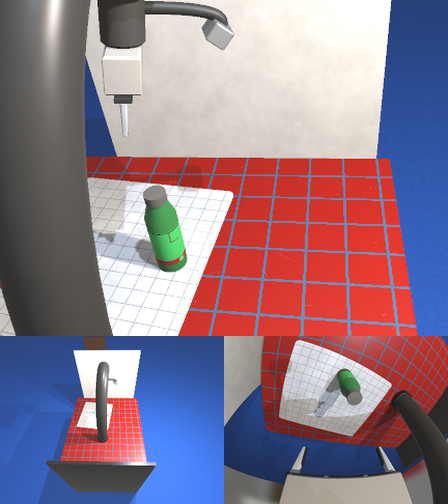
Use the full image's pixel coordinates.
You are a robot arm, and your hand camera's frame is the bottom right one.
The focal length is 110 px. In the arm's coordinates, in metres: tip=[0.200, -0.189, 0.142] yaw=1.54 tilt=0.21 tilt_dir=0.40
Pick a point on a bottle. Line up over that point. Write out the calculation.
Bottle: at (349, 386)
Going straight down, the gripper lands at: (332, 379)
Gap right in the image ≈ 0.027 m
Gap up in the image ≈ 0.028 m (measured in the arm's xy plane; from this camera angle, the point appears below the landing spot)
Image right, in the arm's axes = (cos(yaw), sin(yaw)) = (cos(1.54), sin(1.54)) = (0.031, 1.000)
Image up, in the arm's axes = (-sin(yaw), cos(yaw)) = (-1.000, 0.031)
Move = gap right × image right + gap up × image up = 0.027 × (0.031, 1.000) + 0.028 × (-1.000, 0.031) = (-0.027, 0.028) m
Target = tip + move = (0.200, -0.189) + (-0.027, 0.028) = (0.173, -0.161) m
Length of the move = √((-0.027)² + 0.028²) = 0.039 m
Lined up already (within 0.02 m)? 0.039 ≥ 0.02, so no
